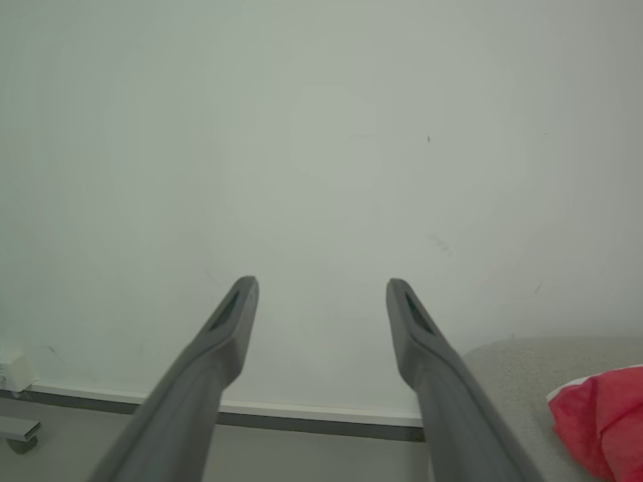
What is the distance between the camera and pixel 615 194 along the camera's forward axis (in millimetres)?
461

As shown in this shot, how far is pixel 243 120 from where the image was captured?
0.537m

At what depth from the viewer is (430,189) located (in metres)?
0.511

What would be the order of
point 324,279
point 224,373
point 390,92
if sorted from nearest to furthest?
point 224,373, point 390,92, point 324,279

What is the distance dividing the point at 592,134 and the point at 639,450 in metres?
0.426

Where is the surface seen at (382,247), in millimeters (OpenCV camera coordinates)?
(101, 11, 552)

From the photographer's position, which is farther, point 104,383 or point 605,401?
point 104,383

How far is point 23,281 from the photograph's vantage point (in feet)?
2.369

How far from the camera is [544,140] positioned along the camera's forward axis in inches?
18.19

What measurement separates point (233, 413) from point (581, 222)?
2.488ft

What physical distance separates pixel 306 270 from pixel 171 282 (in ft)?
0.919

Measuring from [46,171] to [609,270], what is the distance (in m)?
1.005

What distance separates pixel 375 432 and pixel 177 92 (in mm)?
741

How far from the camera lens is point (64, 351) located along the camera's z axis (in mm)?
762

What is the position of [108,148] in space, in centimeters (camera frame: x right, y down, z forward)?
(-38.0, -16.5, 59.4)

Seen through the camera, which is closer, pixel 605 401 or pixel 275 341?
pixel 605 401

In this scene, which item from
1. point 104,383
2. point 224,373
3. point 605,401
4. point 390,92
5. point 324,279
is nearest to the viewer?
point 224,373

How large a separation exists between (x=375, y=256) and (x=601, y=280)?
1.182ft

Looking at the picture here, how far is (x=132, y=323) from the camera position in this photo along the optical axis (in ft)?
2.292

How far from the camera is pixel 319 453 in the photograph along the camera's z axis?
2.107ft

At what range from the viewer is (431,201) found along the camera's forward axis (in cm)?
51.5

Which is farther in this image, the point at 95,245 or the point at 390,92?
the point at 95,245

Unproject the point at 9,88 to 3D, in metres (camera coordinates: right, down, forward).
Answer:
(-0.571, -0.279, 0.598)
